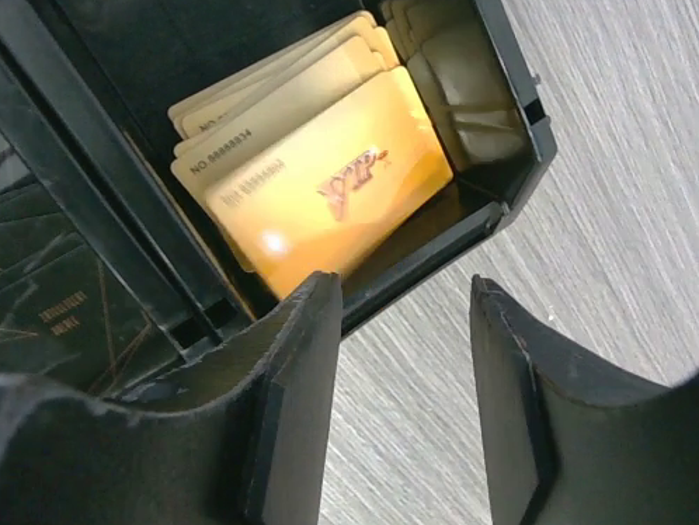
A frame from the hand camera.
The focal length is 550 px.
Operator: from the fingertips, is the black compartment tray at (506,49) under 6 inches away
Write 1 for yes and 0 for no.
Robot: 1
